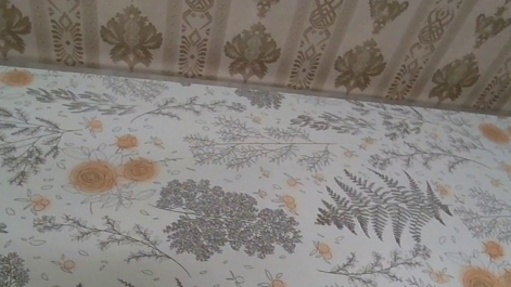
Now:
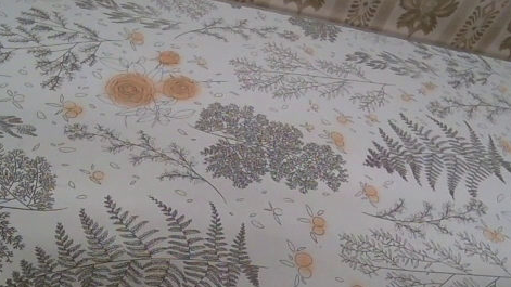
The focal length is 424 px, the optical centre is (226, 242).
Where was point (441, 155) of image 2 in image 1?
[384, 205]
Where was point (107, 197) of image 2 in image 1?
[79, 285]
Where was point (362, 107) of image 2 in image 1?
[310, 168]
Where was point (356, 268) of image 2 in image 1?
out of view
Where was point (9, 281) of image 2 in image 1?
out of view
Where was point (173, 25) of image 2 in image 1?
[128, 109]
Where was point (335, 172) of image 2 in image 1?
[290, 234]
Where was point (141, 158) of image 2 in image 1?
[108, 243]
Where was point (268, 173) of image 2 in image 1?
[227, 243]
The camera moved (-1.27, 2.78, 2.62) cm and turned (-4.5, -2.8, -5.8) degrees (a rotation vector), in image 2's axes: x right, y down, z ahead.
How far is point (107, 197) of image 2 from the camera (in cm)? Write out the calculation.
Same point in image 1: (79, 285)
Lens distortion: small
Without the rotation = (79, 285) rotated by (4.5, 2.8, 5.8) degrees = (100, 237)
Shift in y = 237 - 197 = 40 px
Pixels from centre = 237 - 242 = -5 px
Depth = (focal length * move down - pixels from centre * move ahead) / shift = (424 * 2.78 - (-5) * 2.62) / 40 = (1178.72 - (-13.1)) / 40 = 1191.82 / 40 = 29.8 cm
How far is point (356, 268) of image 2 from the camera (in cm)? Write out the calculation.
Same point in image 1: out of view, so can't triangulate
Estimated depth: about 30.3 cm
